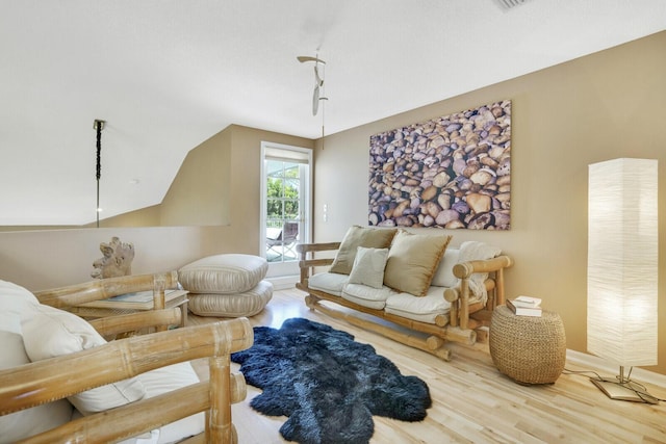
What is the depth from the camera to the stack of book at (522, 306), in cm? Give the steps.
Opposite edges: (506, 305), (541, 307)
Physical size across the view ~ 23.6 cm
Apparent size = sqrt((541 - 506)**2 + (307 - 305)**2) = 35 px
Focal length ~ 310 px
Distance from the camera = focal length * physical size / apparent size = 310 * 23.6 / 35 = 209.0 cm
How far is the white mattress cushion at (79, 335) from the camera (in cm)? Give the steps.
Opposite edges: (28, 308), (120, 405)
Physical size across the view ~ 35.9 cm
Apparent size = sqrt((120 - 28)**2 + (405 - 308)**2) = 134 px
Distance from the camera = focal length * physical size / apparent size = 310 * 35.9 / 134 = 83.1 cm
